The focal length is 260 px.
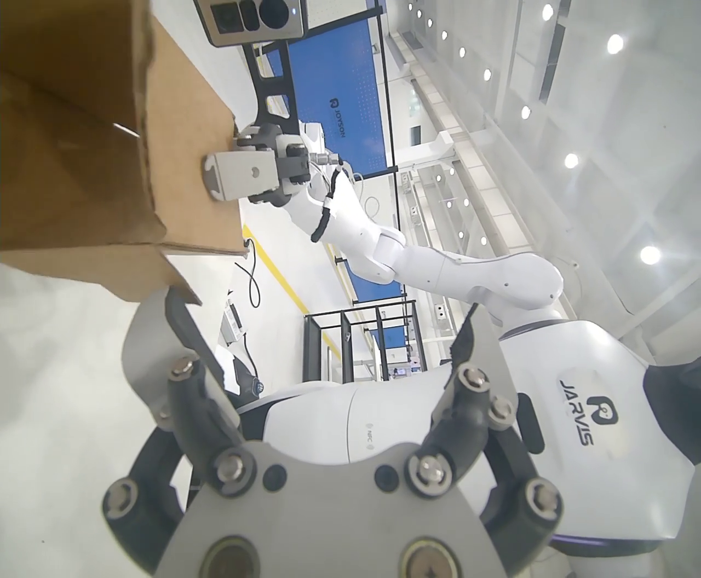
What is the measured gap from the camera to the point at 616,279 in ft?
10.276

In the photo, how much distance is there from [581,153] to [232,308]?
463.6cm

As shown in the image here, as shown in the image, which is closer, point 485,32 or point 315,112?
point 315,112

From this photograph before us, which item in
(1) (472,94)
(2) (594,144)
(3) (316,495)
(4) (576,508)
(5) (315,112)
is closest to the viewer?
(3) (316,495)

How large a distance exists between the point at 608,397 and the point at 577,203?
15.127 ft

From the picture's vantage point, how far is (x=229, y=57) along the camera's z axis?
1.942 m

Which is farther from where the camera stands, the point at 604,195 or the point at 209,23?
the point at 604,195

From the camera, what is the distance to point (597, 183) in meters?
3.110

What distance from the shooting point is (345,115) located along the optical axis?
106.95 inches

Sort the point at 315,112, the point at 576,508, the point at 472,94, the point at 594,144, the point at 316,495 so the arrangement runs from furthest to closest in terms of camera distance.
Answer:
the point at 472,94, the point at 594,144, the point at 315,112, the point at 576,508, the point at 316,495

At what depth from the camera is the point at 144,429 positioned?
29.6 cm

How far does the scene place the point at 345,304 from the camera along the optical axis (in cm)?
474.3

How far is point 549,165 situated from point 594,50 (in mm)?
1445

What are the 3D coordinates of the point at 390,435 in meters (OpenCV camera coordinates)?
(0.088, 0.223, 0.409)

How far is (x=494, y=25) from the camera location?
3.833 metres

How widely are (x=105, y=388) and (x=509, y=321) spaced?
589 millimetres

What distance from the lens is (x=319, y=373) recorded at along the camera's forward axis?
2.592 metres

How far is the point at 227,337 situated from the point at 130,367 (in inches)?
55.82

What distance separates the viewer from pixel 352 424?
0.444 m

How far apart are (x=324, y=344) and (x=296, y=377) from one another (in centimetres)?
78.6

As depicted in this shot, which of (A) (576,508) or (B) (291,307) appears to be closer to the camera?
(A) (576,508)

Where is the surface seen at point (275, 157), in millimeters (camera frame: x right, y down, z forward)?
(-33, -76, 145)

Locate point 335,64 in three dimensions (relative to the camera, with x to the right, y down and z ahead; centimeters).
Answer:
(1.0, -213.6, 234.0)
